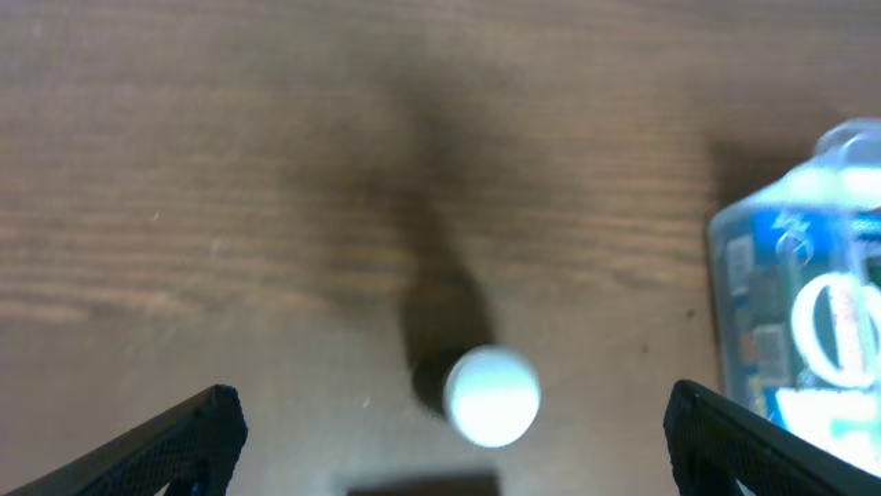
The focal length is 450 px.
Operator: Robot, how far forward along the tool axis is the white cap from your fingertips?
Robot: I'd say 4.3 centimeters.
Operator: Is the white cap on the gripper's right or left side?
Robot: For the white cap, it's right.
